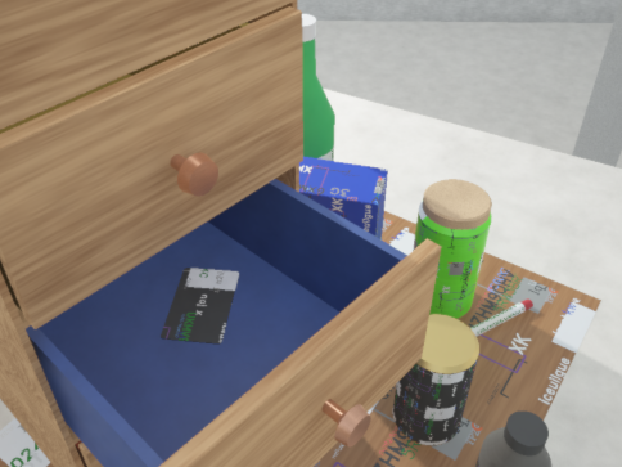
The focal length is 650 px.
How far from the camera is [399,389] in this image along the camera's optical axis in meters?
0.624

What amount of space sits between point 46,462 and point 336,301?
1.062 ft

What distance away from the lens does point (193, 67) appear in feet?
1.278

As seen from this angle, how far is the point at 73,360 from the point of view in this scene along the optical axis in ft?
1.768

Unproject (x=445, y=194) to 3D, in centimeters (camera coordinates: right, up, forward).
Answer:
(14.0, 4.0, 68.7)

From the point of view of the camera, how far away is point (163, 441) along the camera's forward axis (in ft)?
1.593

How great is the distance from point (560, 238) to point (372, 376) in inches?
19.22

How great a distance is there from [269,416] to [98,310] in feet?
0.860

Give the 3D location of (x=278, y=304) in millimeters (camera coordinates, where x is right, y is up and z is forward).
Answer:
(-30, -63, 587)

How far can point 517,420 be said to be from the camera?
509mm

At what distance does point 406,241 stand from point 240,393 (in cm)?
40.5

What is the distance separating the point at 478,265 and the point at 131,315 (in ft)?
1.212

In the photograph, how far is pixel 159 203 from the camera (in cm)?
42.3

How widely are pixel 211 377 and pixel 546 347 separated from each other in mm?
396

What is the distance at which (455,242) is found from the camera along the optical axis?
67.4 cm

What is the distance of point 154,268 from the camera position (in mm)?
620

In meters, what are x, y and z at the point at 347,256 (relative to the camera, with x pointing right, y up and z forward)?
(0.029, -0.019, 0.530)

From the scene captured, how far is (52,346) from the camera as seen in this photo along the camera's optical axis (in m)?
0.424
